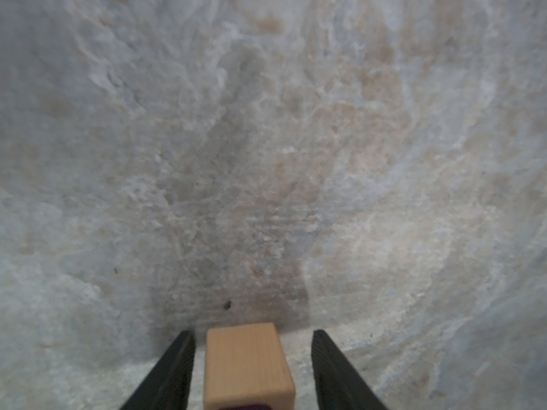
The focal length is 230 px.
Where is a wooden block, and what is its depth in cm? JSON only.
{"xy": [248, 378], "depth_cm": 7.7}
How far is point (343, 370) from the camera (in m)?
0.070
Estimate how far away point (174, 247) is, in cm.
8.7
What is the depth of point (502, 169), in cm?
10.1
